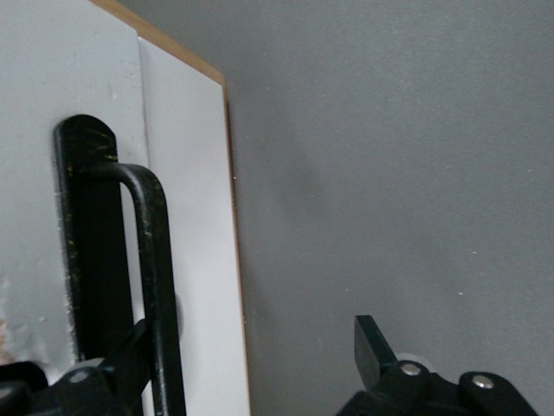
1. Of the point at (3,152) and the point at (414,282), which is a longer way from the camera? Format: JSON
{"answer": "point at (414,282)"}
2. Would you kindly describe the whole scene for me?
On the left is a white panel with a wood-coloured edge and a worn black handle attached to it. The right side is filled by a plain grey surface with a few small pale specks. Black gripper fingers with visible screws reach in from the bottom of the view.
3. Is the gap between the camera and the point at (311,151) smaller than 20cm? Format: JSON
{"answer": false}
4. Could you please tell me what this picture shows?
A robot gripper's black fingers are near a black handle mounted on a white panel with a wood-coloured edge, with a plain grey surface beside it.
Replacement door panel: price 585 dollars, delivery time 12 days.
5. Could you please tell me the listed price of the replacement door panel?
585 dollars
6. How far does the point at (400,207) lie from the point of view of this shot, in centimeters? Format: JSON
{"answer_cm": 25.7}
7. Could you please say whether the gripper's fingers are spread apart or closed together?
Spread apart
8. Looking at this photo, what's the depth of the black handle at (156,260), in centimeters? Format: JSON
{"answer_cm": 13.6}
